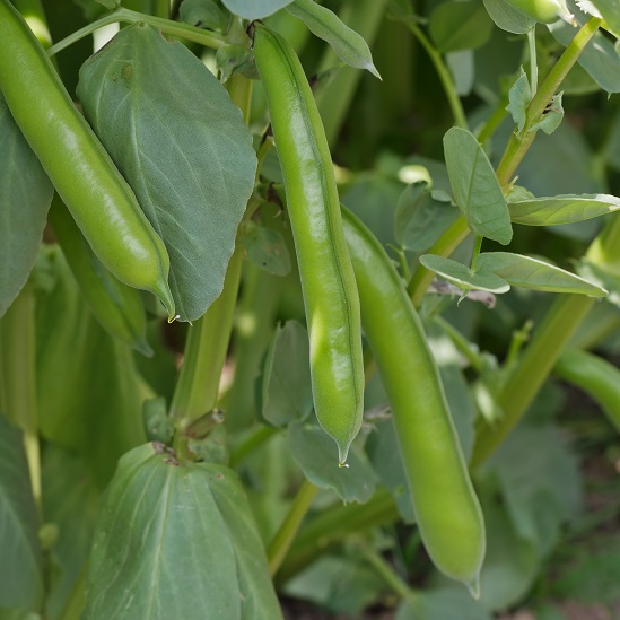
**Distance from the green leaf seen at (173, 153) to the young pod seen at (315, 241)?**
2.2 in

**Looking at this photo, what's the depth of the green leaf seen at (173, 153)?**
18.9 in

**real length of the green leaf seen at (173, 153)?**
3.5 in

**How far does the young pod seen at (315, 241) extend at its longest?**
5.2 in

